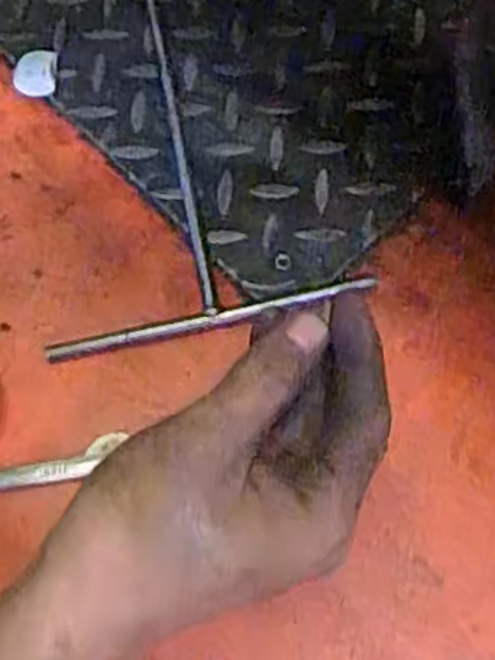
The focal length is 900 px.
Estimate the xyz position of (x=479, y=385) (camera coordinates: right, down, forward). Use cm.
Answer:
(13.4, 3.1, 51.9)

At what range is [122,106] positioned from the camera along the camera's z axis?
0.590 metres

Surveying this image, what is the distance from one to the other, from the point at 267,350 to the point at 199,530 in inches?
2.30

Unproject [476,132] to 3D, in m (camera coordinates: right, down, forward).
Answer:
(0.150, -0.129, 0.568)

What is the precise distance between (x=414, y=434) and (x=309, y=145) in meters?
0.195

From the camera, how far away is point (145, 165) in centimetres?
57.5

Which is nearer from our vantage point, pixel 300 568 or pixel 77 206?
pixel 300 568

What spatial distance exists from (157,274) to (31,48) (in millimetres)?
193

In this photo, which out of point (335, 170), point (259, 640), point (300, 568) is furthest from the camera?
point (335, 170)

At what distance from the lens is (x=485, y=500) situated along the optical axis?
0.497 m

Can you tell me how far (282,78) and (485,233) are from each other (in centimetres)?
17.1

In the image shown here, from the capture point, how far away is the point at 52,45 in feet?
1.997

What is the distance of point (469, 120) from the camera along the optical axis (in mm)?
571

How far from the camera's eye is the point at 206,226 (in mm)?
560

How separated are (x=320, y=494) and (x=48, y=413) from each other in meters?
0.279

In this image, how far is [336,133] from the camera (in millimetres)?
572

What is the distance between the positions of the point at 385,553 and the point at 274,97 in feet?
0.961

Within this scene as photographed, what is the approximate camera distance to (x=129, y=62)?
23.60 inches

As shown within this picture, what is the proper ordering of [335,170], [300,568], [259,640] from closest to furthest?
[300,568] → [259,640] → [335,170]

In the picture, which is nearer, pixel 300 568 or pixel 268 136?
pixel 300 568

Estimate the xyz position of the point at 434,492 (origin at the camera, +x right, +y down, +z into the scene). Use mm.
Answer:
(103, 88, 500)

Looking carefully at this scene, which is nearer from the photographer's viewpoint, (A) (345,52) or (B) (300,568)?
(B) (300,568)

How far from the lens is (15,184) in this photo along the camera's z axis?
578 millimetres
